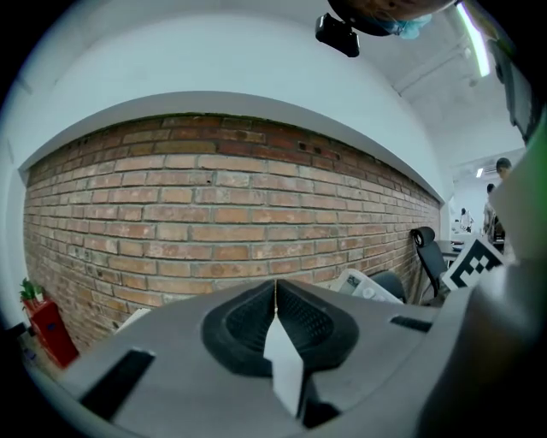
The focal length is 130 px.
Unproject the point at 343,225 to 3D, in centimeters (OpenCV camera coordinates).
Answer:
(29.1, 2.9, 50.9)

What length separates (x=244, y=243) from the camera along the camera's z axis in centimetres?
39.2

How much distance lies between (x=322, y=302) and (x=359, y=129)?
2.011 feet

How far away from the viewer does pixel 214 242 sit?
36.6cm

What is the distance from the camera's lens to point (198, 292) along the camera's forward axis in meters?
0.338

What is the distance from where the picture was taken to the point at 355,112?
1.345 feet

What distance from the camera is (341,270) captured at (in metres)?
0.497

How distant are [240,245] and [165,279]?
27.0 centimetres

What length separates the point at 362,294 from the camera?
0.161 m

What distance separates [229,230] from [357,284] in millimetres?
347

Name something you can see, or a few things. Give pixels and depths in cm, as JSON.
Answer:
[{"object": "calculator", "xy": [364, 285], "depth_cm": 16.7}]

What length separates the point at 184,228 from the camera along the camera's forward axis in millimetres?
340

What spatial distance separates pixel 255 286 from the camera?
0.313 feet

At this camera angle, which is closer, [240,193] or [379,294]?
[379,294]

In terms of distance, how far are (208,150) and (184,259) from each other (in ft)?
1.162

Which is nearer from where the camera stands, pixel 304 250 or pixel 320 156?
pixel 304 250

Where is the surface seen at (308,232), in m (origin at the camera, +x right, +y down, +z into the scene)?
(0.125, 0.050, 0.457)

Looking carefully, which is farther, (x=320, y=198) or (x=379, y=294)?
(x=320, y=198)
